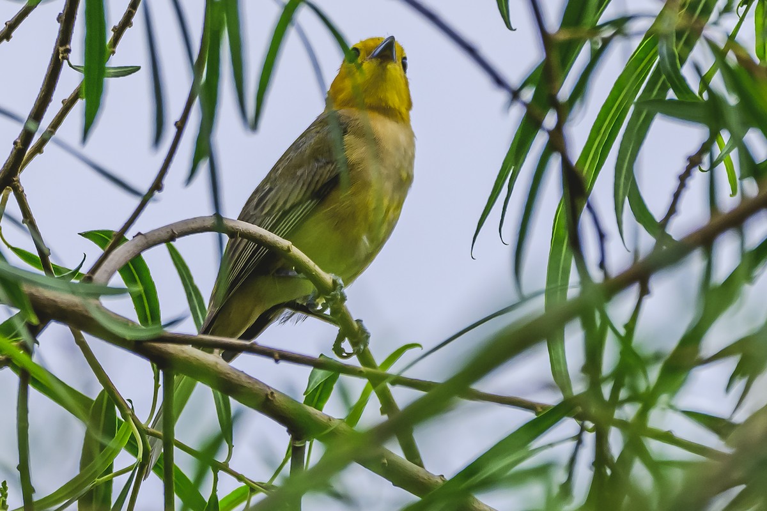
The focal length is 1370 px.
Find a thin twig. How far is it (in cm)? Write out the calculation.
Pixel: (342, 369)
Edges: (161, 335), (548, 406)
Size in the image = √((548 - 161)² + (406 - 335)²) = 393 px
Physical size ≈ 11.4 cm
Distance from the camera = focal length · physical size / size in the image = 1370 · 11.4 / 393 = 39.7 cm
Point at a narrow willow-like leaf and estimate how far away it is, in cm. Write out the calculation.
Pixel: (589, 172)
Edges: (558, 386), (644, 39)
Size in the image = √((644 - 558)² + (386 - 39)²) = 357 px
Physical size ≈ 11.1 cm
Distance from the camera = focal length · physical size / size in the image = 1370 · 11.1 / 357 = 42.6 cm
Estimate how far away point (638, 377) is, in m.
0.311
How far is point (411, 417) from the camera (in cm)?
28.8
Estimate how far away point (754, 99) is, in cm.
34.9
